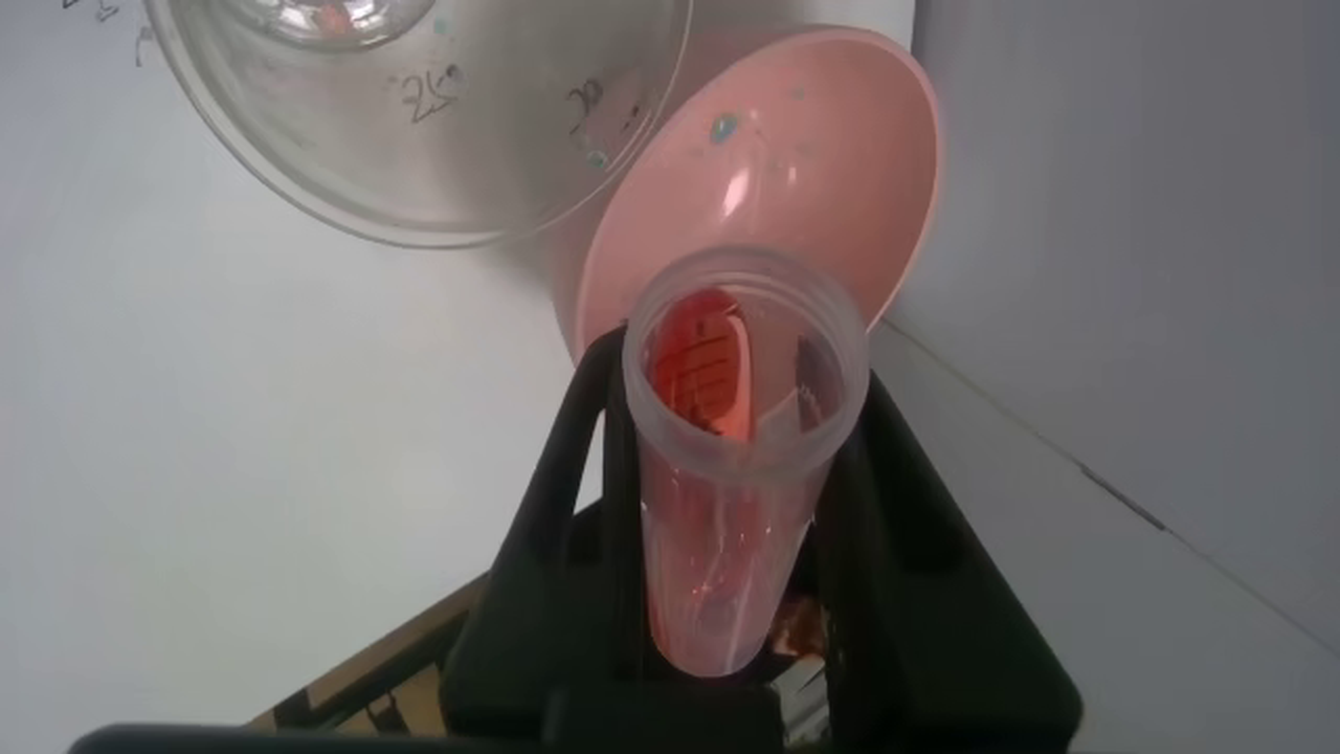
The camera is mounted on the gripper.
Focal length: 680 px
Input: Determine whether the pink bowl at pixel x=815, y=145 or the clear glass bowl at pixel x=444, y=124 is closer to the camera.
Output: The clear glass bowl
